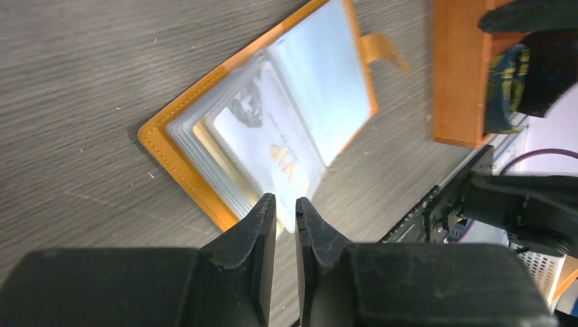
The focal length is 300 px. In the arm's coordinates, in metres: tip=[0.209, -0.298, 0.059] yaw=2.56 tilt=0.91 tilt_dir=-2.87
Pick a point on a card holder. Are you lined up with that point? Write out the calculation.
Card holder: at (283, 101)
Where the gripper would land if it went straight down: (239, 182)
Error right in the picture: about 0.019 m
Error up in the picture: about 0.049 m
Picture right, in the arm's axes = (cos(yaw), sin(yaw)) = (cos(2.56), sin(2.56)) = (-0.836, 0.549)
Picture up, in the arm's axes = (-sin(yaw), cos(yaw)) = (-0.549, -0.836)
Move = error right * picture right + error up * picture up = 0.019 * (-0.836, 0.549) + 0.049 * (-0.549, -0.836) = (-0.043, -0.031) m
Goal = tip + move = (0.209, -0.298) + (-0.043, -0.031) = (0.166, -0.329) m
Length of the move = sqrt((-0.043)^2 + (-0.031)^2) = 0.053 m
Lined up (within 0.02 m)? 0.053 >= 0.02, so no
